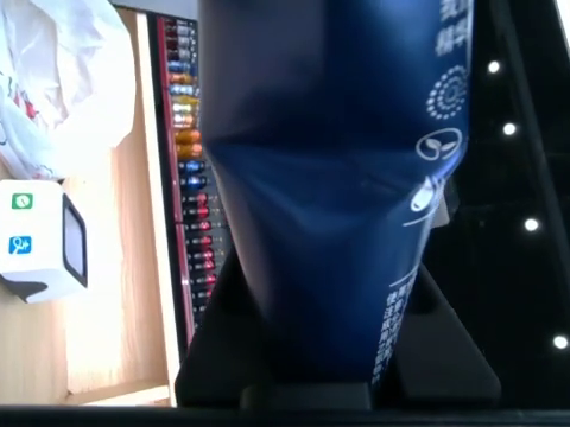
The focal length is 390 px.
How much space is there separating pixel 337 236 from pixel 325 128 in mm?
15

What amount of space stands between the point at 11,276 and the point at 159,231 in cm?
32.5

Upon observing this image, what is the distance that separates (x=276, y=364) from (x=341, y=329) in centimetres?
1.6

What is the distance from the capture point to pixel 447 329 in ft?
0.25

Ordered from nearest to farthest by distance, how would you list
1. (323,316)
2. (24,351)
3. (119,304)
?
(323,316), (24,351), (119,304)

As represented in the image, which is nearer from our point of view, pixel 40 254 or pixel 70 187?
pixel 40 254

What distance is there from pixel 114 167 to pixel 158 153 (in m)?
0.12

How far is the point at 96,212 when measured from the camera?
74.3cm

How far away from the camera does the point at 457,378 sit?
2.63 inches

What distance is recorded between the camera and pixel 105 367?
26.91 inches

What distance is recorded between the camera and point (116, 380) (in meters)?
0.68

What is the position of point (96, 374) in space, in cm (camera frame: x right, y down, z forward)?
(-32.6, 27.9, 67.7)

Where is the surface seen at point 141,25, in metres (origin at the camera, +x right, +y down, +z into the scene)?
(-0.280, -0.369, 0.765)

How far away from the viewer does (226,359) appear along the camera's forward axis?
7.1cm

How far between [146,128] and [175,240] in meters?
0.21

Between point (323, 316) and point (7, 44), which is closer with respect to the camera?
point (323, 316)

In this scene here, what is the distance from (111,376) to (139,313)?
113 millimetres

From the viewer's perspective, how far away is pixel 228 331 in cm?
7.7

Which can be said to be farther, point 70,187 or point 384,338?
point 70,187

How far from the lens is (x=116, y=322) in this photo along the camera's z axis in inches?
27.80

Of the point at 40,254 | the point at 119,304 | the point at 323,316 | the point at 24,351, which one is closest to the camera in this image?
the point at 323,316

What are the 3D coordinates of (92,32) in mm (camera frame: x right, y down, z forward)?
(-290, -273, 588)

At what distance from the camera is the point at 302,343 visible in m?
0.07
